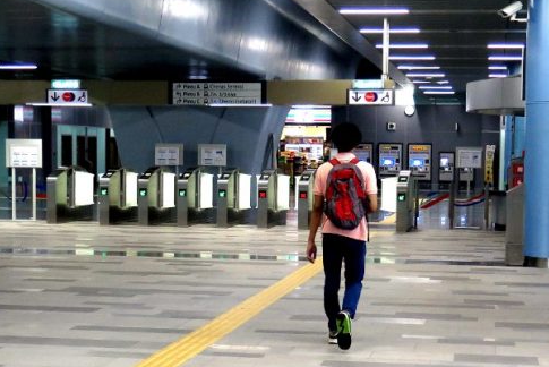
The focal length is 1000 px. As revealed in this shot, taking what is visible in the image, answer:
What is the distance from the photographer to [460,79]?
1341 inches

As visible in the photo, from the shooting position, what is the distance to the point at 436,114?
44085mm

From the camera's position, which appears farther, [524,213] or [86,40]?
[86,40]

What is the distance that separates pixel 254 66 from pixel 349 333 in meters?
13.9

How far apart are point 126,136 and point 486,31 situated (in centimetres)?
929

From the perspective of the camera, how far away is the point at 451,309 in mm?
9007

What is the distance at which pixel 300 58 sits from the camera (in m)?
24.6

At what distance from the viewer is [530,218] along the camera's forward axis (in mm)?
12587

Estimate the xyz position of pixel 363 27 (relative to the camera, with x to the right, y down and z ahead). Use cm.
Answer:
(171, -296, 1909)

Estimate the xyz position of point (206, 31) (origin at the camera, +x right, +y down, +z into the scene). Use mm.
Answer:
(-1113, -2515, 16812)

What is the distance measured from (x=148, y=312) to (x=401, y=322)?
2.22 m

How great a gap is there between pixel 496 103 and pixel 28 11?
698 centimetres

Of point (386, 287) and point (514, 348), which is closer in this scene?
point (514, 348)

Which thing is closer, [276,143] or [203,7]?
[203,7]

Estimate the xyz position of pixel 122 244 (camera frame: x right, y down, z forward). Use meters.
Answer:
(-2.42, 0.98, 16.22)

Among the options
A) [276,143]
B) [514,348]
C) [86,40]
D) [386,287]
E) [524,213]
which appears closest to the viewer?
[514,348]

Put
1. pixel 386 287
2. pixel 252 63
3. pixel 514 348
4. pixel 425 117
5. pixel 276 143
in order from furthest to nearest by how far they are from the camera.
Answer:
pixel 425 117 > pixel 276 143 > pixel 252 63 > pixel 386 287 > pixel 514 348

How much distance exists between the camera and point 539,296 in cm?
990

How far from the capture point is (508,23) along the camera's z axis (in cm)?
1820

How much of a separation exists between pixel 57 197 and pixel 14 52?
4.54 metres

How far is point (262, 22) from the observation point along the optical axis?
794 inches

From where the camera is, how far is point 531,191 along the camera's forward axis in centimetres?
1253

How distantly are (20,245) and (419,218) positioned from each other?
1178 cm
